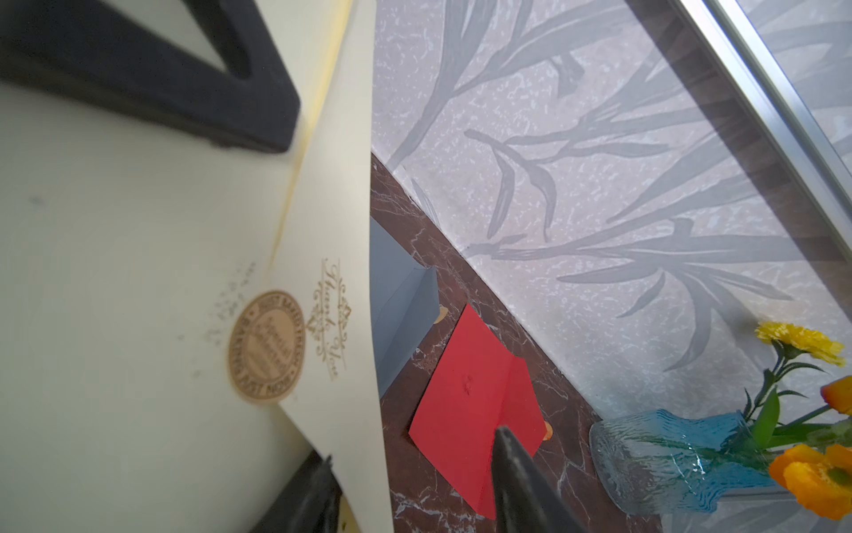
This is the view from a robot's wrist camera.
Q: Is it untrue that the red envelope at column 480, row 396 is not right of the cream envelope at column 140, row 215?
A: yes
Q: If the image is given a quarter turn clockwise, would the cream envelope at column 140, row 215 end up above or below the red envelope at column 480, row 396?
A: above
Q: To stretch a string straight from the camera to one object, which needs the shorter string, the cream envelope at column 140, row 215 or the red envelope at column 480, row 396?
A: the cream envelope
